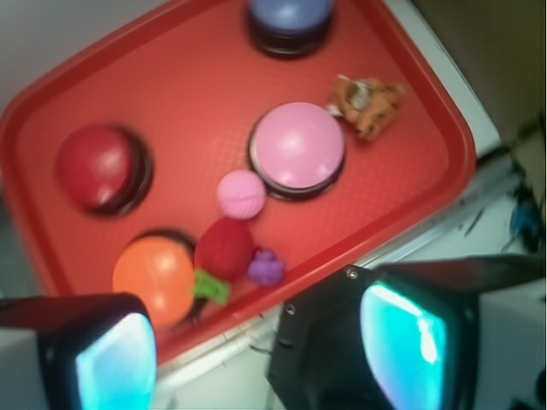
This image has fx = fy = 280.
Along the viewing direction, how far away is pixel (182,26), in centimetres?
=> 28.0 centimetres
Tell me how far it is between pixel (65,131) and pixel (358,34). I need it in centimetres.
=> 31.1 centimetres
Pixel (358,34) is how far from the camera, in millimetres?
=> 270 millimetres
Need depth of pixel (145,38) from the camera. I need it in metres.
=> 0.278 metres
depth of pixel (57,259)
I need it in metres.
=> 0.264 metres
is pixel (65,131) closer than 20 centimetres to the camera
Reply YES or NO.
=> NO
